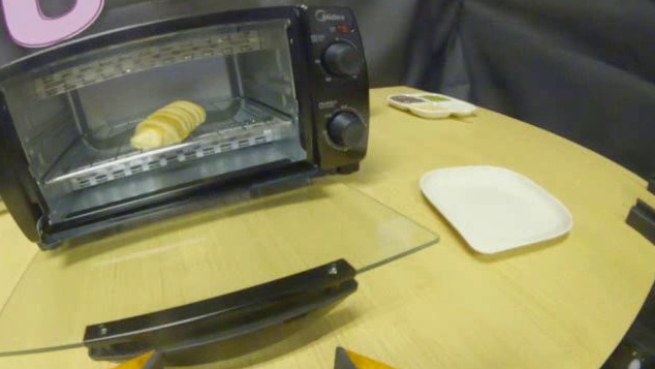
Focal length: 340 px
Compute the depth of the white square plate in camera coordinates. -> It's about 11.6 inches away.
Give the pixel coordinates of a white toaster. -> I can't see the white toaster here.
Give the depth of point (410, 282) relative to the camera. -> 8.5 inches from the camera.
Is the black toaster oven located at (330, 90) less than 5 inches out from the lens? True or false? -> False.
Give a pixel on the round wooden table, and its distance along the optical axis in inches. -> (509, 325), 7.0 inches
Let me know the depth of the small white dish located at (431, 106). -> Close to 23.9 inches.
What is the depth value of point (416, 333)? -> It's roughly 7.0 inches from the lens.
